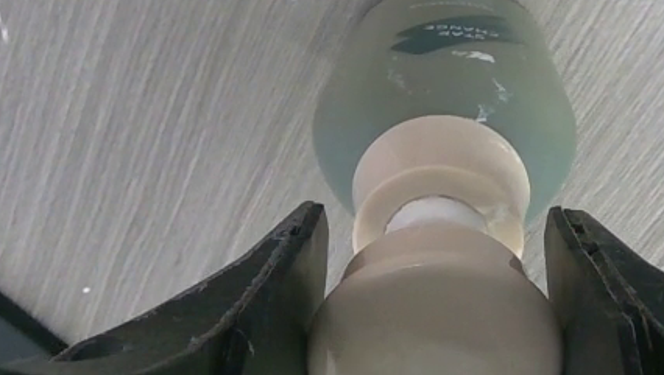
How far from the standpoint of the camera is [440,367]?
107 millimetres

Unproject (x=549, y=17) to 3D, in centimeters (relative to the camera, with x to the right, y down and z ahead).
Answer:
(9.8, -7.6, 28.8)

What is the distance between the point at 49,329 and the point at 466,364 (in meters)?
0.390

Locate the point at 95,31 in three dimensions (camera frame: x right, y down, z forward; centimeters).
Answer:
(-11.1, -7.5, 34.3)

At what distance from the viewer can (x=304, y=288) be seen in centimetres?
11.3

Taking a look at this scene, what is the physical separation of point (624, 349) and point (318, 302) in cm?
6.0

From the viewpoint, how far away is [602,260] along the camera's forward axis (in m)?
0.099

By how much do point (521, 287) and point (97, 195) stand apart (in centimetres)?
31.8

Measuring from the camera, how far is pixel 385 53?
20.7 centimetres

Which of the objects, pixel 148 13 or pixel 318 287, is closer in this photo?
pixel 318 287

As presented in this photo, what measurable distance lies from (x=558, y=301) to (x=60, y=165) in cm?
32.6

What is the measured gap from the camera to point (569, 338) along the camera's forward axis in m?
0.106

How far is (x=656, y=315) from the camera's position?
0.256ft

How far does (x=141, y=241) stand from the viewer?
15.69 inches

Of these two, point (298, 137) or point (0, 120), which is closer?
point (298, 137)

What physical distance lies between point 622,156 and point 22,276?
34.2cm

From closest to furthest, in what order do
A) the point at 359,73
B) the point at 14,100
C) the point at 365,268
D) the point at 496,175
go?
the point at 365,268 → the point at 496,175 → the point at 359,73 → the point at 14,100

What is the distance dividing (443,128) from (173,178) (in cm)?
23.6

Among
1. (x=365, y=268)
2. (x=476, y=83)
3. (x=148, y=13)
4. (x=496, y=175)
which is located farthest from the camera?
(x=148, y=13)

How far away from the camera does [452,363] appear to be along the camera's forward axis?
107mm

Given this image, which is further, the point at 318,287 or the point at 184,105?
the point at 184,105

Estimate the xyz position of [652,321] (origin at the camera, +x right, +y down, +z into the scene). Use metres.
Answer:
(0.038, 0.016, 0.076)

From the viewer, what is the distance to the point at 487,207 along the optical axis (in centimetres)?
14.5
